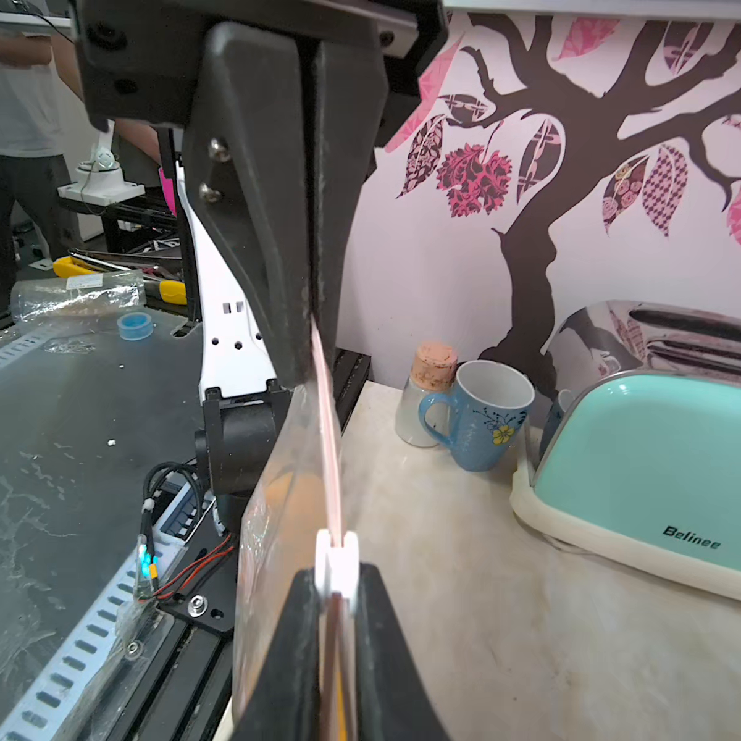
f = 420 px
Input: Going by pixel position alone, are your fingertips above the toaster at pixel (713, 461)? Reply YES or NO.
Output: NO.
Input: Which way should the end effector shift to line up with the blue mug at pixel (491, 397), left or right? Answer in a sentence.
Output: To center on the blue mug at pixel (491, 397), the arm must translate right.
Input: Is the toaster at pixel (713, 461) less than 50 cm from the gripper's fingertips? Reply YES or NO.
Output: YES
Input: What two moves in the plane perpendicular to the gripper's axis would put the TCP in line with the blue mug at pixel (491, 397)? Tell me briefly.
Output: Move 16.7 cm to the right and 15.7 cm down.
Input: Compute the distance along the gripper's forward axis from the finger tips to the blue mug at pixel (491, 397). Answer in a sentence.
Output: Counting only the direction the gripper points, the blue mug at pixel (491, 397) is ahead of the jaw tips by 33.6 cm.
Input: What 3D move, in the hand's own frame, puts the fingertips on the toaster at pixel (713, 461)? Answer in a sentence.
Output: The gripper should go 29.8 cm to the right, 13.0 cm down and 20.2 cm forward.
